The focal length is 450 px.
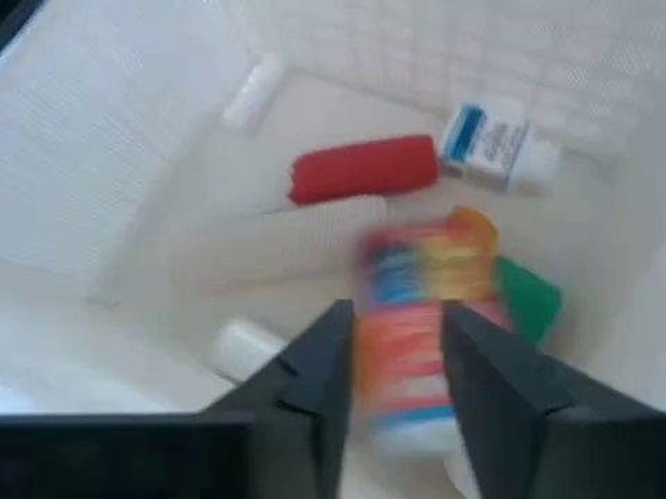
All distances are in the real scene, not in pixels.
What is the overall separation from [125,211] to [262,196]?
0.107 metres

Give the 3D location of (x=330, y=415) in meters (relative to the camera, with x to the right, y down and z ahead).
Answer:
(0.000, 0.025, 0.070)

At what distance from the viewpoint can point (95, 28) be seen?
0.955 ft

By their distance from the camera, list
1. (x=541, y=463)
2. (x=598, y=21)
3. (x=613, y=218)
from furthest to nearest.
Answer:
(x=613, y=218) → (x=598, y=21) → (x=541, y=463)

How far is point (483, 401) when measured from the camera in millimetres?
78

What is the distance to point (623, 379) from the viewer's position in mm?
191

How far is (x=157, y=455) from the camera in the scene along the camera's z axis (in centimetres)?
3.7

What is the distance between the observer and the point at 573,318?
0.967ft

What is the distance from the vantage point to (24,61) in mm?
265

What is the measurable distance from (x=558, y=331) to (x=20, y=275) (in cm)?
35.4

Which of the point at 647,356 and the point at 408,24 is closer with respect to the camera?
the point at 647,356

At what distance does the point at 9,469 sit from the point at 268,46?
0.412 metres

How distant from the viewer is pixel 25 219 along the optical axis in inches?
11.70

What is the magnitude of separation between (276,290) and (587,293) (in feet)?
0.729

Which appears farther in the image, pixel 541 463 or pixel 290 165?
pixel 290 165

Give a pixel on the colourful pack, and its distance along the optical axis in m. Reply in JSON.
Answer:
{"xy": [416, 319], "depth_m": 0.242}

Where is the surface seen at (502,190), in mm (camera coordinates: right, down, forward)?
(129, -45, 335)

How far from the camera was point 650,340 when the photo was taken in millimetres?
178
